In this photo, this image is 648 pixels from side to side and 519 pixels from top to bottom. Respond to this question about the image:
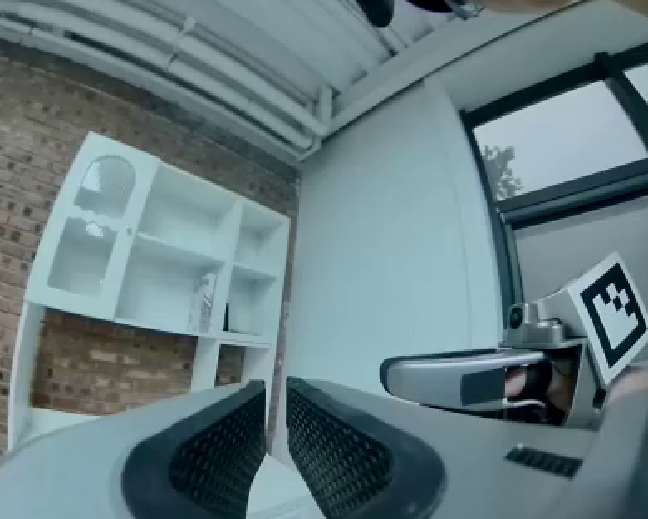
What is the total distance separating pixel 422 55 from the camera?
1162 millimetres

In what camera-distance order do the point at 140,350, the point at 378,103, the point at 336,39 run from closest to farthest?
the point at 140,350
the point at 336,39
the point at 378,103

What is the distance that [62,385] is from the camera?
605mm

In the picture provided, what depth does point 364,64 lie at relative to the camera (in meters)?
1.370

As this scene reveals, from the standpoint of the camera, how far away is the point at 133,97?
0.980 m

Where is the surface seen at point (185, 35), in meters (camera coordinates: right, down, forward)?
(-0.575, -1.040, 0.794)

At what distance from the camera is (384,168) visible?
1355mm

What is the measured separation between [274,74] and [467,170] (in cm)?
128.3

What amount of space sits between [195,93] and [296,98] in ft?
2.379

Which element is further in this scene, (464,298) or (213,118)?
(213,118)

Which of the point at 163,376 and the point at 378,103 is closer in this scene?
the point at 163,376

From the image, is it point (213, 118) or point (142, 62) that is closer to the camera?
point (142, 62)

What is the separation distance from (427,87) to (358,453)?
1636 mm

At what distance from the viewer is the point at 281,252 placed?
1228 mm

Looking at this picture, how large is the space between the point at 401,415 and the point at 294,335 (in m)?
1.464

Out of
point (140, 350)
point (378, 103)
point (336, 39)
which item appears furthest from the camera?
point (378, 103)

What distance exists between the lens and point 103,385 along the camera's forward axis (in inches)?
28.98

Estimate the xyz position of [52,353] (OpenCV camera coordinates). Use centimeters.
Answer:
(-105.0, 39.7, 60.1)

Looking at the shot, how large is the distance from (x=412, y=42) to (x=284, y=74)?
81.5cm

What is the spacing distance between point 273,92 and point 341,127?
25.47 inches

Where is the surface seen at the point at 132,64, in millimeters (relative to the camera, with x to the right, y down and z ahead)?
(-930, -1033, 844)

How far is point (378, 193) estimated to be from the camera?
1.346 metres

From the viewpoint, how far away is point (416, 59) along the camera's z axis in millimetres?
1190
